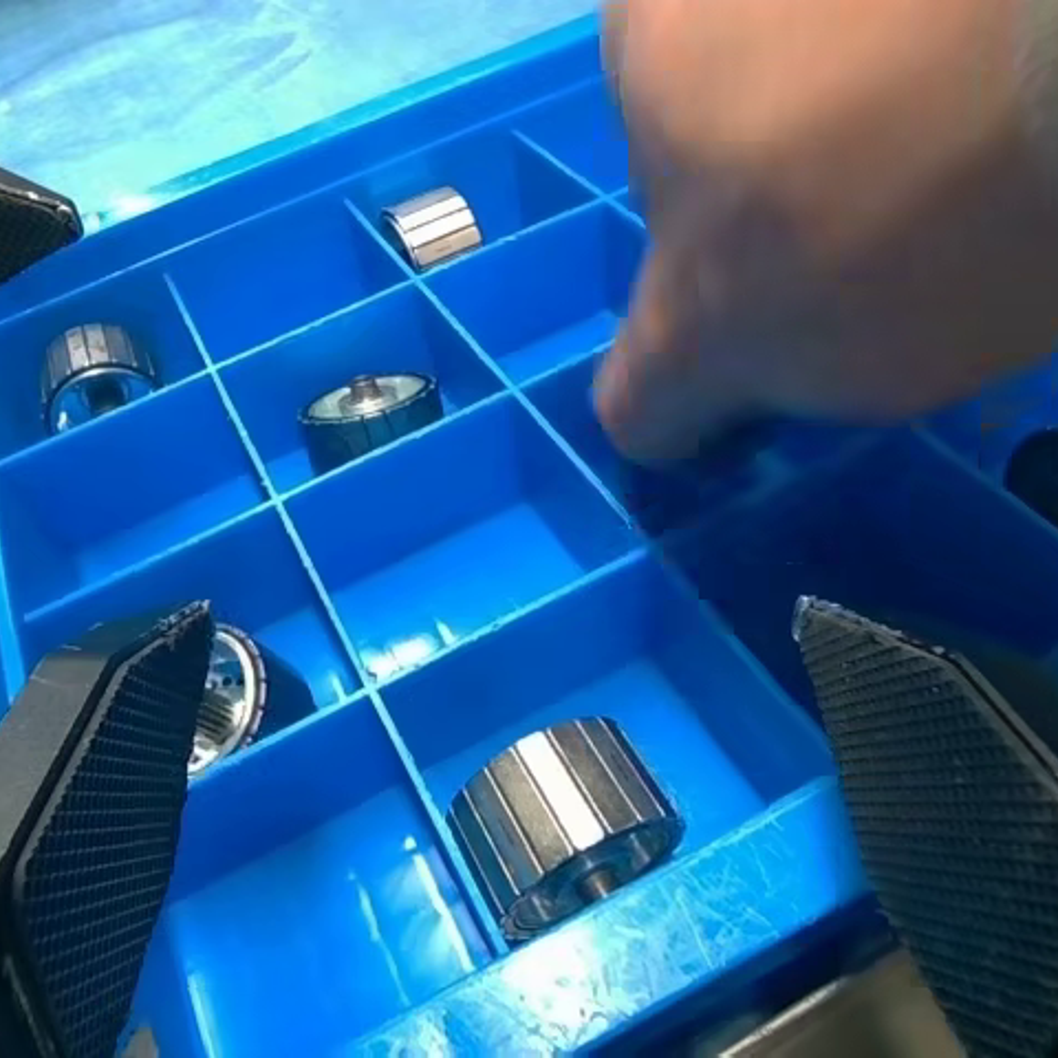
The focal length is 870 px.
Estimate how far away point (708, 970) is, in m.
0.098
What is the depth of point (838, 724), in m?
0.094
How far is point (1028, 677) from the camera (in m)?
0.073
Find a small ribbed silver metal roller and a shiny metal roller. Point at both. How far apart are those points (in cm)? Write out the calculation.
Small ribbed silver metal roller: pixel (100, 369), depth ~ 22.6 cm
Shiny metal roller: pixel (433, 225), depth ~ 24.4 cm
Offset across the image ~ 9.7 cm
Depth offset = 24.4 - 22.6 = 1.8 cm
Straight-line distance = sqrt(offset across the image**2 + depth offset**2) = sqrt(9.7**2 + 1.8**2) = 9.9 cm
